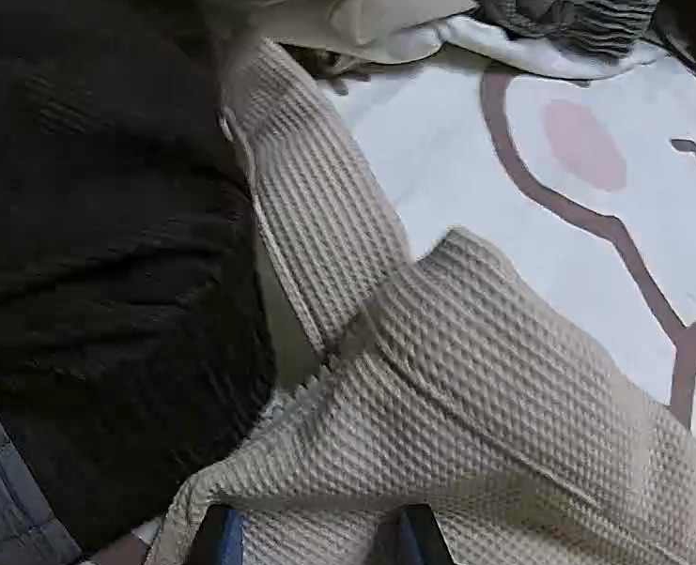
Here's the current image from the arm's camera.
How far is the beige waffle-knit garment at pixel (546, 480) from me, looking through this camera? -> 10.0 cm.
How far is the spot at (3, 522) from me, looking through this camera? -> 8.7 cm.
How far is the spot at (679, 189) from me, looking through this camera? -> 21.3 cm.
How far is the spot at (91, 114) from me, looking through this camera? -> 9.2 cm.
How far is the spot at (109, 250) from me, looking through this camera? -> 9.0 cm.
How far is the spot at (282, 38) from me, looking through this camera? -> 17.3 cm.
Compute the norm of the vector from the spot at (109, 250) to the beige waffle-knit garment at pixel (546, 480). -> 8.8 cm.
Depth of the spot at (252, 458) from the viewer? -> 10.5 cm.
